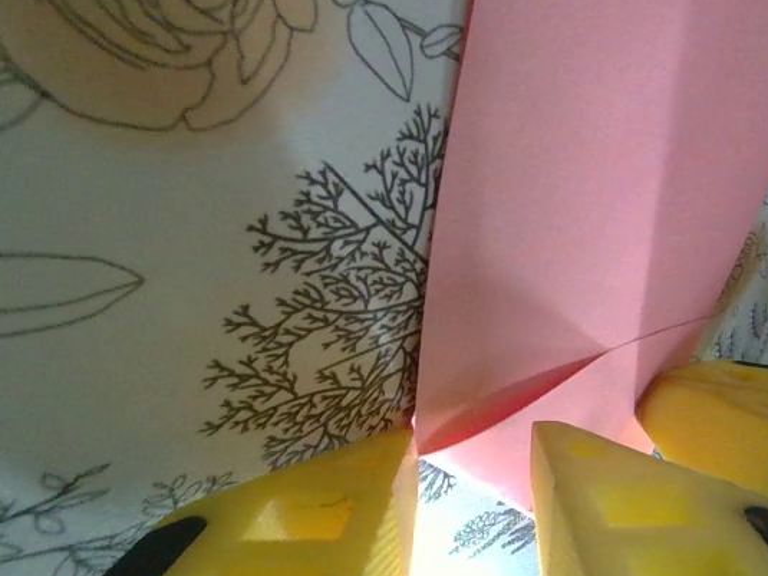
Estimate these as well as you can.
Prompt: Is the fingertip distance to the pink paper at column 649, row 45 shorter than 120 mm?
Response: yes

